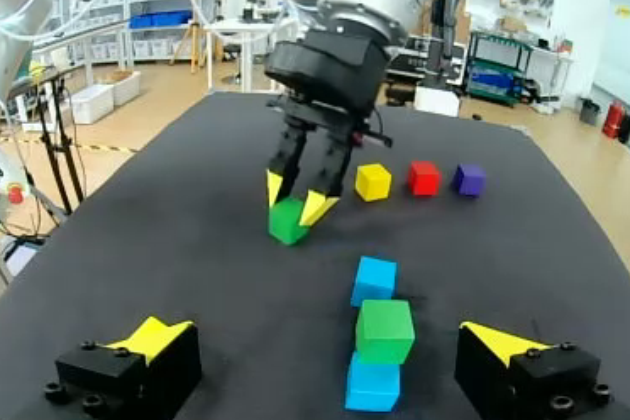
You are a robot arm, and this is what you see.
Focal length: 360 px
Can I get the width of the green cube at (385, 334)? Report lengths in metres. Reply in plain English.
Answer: The breadth of the green cube at (385, 334) is about 0.034m.
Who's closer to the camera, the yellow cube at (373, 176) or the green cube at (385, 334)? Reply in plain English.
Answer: Between the yellow cube at (373, 176) and the green cube at (385, 334), the one closer to the camera is the green cube.
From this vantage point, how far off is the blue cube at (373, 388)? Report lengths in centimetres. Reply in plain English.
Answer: The blue cube at (373, 388) lies at roughly 19.3cm from the camera.
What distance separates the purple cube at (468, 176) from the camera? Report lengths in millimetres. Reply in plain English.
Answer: The purple cube at (468, 176) appears at a camera distance of 437mm.
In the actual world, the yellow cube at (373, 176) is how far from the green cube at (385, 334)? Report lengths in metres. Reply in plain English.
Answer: A string stretched from the yellow cube at (373, 176) to the green cube at (385, 334) would measure 0.238m.
